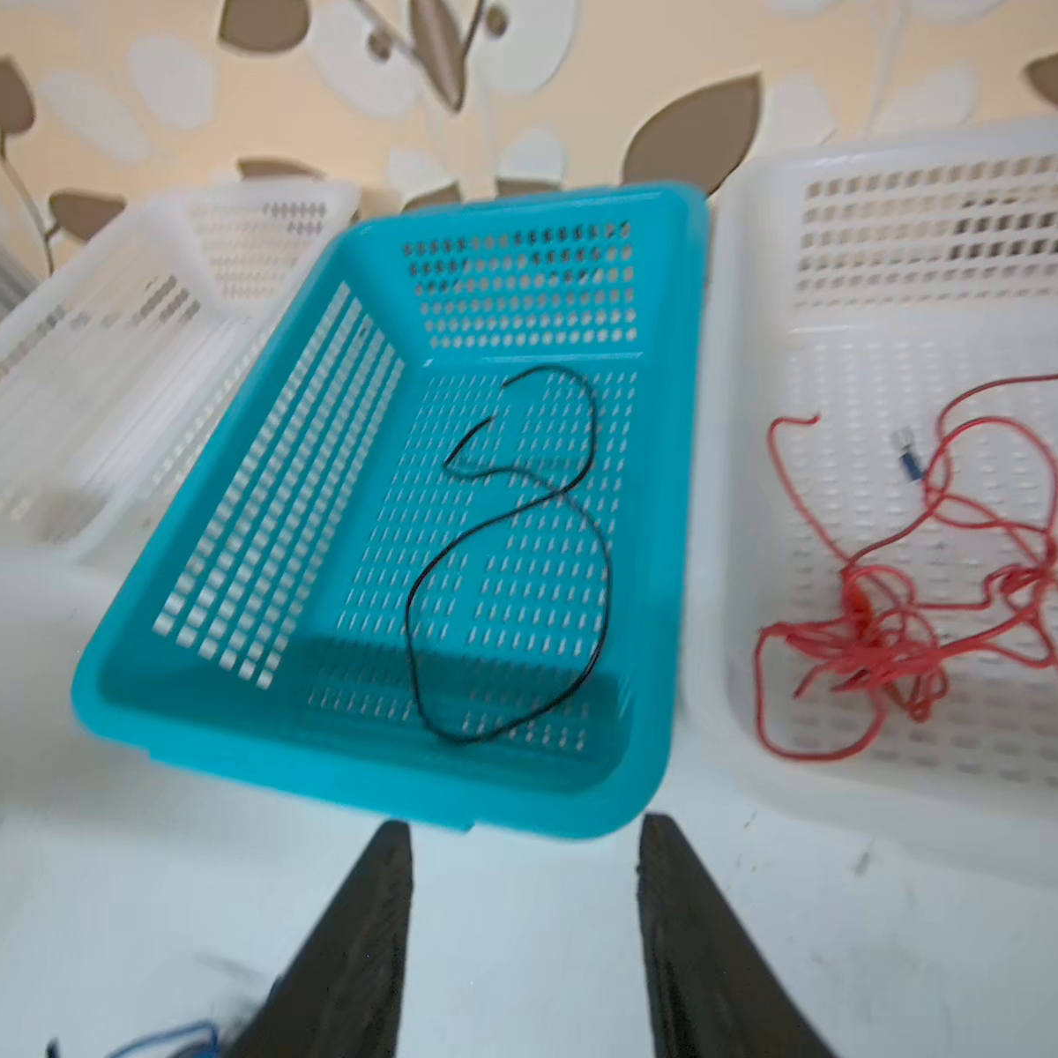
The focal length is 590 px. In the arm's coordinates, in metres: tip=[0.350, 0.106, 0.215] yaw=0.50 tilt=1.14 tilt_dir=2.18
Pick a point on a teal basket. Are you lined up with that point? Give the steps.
Teal basket: pixel (244, 513)
Going straight down, the gripper lands at: (631, 953)
Gap right in the image ≈ -0.193 m
Gap up in the image ≈ 0.192 m
Image right, in the arm's axes = (cos(yaw), sin(yaw)) = (cos(0.50), sin(0.50)) = (0.878, 0.479)
Image up, in the arm's axes = (-sin(yaw), cos(yaw)) = (-0.479, 0.878)
Move = gap right × image right + gap up × image up = -0.193 × (0.878, 0.479) + 0.192 × (-0.479, 0.878) = (-0.261, 0.076) m
Target = tip + move = (0.350, 0.106) + (-0.261, 0.076) = (0.089, 0.182) m
Length of the move = √((-0.261)² + 0.076²) = 0.272 m
Lined up (within 0.02 m)? 0.272 ≥ 0.02, so no
